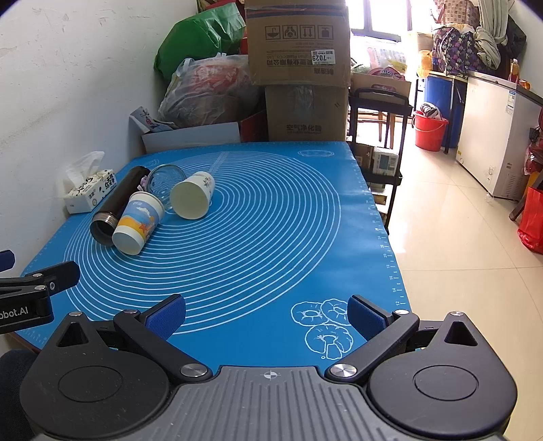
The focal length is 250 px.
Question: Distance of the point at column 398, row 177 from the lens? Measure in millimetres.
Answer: 761 mm.

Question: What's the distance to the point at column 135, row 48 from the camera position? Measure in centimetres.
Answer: 60.1 cm.

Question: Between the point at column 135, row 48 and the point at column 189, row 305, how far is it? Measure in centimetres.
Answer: 89.6 cm.

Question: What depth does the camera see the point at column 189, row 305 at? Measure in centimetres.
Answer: 27.3 cm.

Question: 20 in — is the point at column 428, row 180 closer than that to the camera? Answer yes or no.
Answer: No.

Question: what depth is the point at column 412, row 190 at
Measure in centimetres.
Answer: 130.6 cm.

